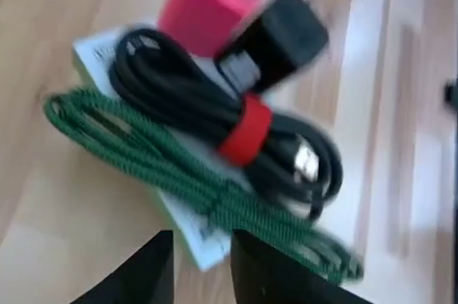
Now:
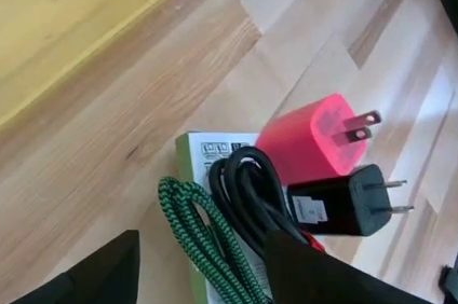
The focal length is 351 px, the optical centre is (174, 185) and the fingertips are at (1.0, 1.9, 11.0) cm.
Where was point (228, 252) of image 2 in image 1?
[167, 153]
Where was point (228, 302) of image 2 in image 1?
[186, 199]
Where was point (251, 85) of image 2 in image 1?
out of view
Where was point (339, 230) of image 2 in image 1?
[277, 77]
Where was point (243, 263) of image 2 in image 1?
[188, 158]
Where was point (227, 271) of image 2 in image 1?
[172, 170]
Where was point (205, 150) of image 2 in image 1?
[100, 56]
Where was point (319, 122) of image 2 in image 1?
out of view
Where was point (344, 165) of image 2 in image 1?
[247, 3]
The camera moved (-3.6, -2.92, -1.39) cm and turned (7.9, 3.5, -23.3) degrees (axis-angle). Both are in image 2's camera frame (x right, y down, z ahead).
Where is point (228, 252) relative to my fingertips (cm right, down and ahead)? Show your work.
Match in image 1: (167, 153)
Lens distortion: small
Corrected for the turn = (167, 153) rotated by (-7.9, -3.5, 23.3) degrees = (150, 196)
Parallax in x = 150 - 228 = -78 px
Pixels from centre = 150 - 174 = -24 px
Depth = (focal length · move right - pixels from centre · move ahead) / parallax = (351 · (-3.6) - (-24) · (-1.39)) / (-78) = (-1263.6 - 33.36) / (-78) = -1296.96 / (-78) = 16.6 cm
Right of the camera = (x - centre x) · depth / focal length = (228 - 174) · 16.6 / 351 = 2.6 cm
Down from the camera = (y - centre y) · depth / focal length = (252 - 185) · 16.6 / 351 = 3.2 cm
From the fingertips = (right, down, depth) - fingertips = (2.6, 3.2, 16.6) - (1.0, 1.9, 11.0) = (1.6, 1.3, 5.6) cm
Is that point where the fingertips would close? no
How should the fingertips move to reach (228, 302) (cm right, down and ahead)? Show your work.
Match in image 1: (186, 199)
Lens distortion: small
Corrected for the turn = (186, 199) rotated by (-7.9, -3.5, 23.3) degrees = (149, 246)
Parallax in x = 149 - 228 = -79 px
Pixels from centre = 149 - 174 = -25 px
Depth = (focal length · move right - pixels from centre · move ahead) / parallax = (351 · (-3.6) - (-25) · (-1.39)) / (-79) = (-1263.6 - 34.75) / (-79) = -1298.35 / (-79) = 16.4 cm
Right of the camera = (x - centre x) · depth / focal length = (228 - 174) · 16.4 / 351 = 2.5 cm
Down from the camera = (y - centre y) · depth / focal length = (302 - 185) · 16.4 / 351 = 5.5 cm
From the fingertips = (right, down, depth) - fingertips = (2.5, 5.5, 16.4) - (1.0, 1.9, 11.0) = (1.5, 3.6, 5.4) cm
Is that point where the fingertips would close? no
